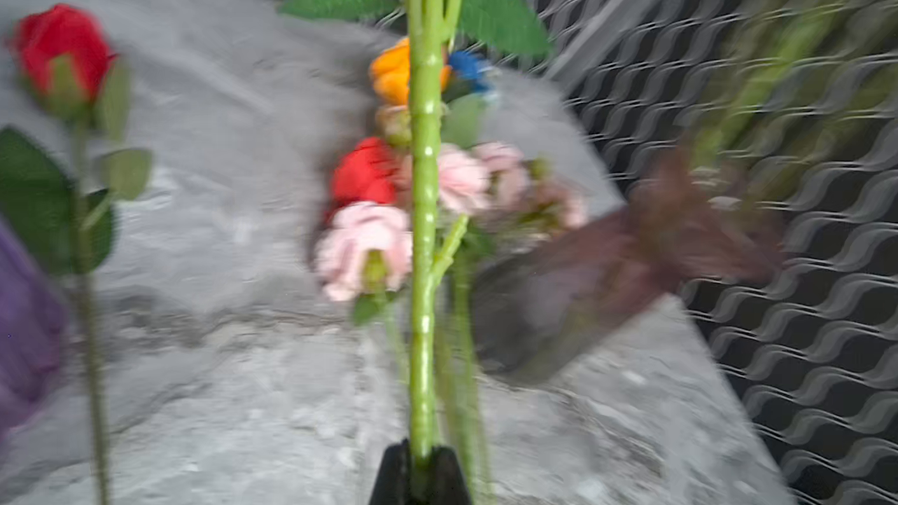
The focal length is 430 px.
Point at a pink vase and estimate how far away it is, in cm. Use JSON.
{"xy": [557, 297], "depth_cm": 31.0}
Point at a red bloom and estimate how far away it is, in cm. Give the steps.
Pixel: (361, 180)
Edges: (333, 174), (395, 170)
Apparent size = sqrt((395 - 333)^2 + (174 - 170)^2) = 62 px
True size ≈ 4.9 cm
Depth = focal length * true size / apparent size = 430 * 4.9 / 62 = 34.0 cm
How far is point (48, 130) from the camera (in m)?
0.27
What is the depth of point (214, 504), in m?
0.23
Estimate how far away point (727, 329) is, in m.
0.62
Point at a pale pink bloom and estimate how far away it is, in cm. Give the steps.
Pixel: (501, 157)
Edges: (493, 142), (518, 203)
Apparent size = sqrt((518 - 493)^2 + (203 - 142)^2) = 66 px
True size ≈ 6.8 cm
Depth = focal length * true size / apparent size = 430 * 6.8 / 66 = 44.3 cm
